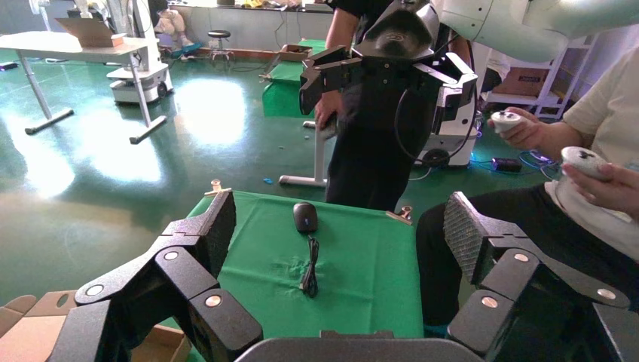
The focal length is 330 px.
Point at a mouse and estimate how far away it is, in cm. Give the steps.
Location: (305, 216)
Endpoints: (305, 202), (305, 234)
Apparent size = 234 − 202 = 32 px
Physical size ≈ 8.4 cm
Depth = focal length × physical size / apparent size = 330 × 8.4 / 32 = 86.6 cm
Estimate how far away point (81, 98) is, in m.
3.308
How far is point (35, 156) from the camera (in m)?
2.365
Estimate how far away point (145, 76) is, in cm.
313.3
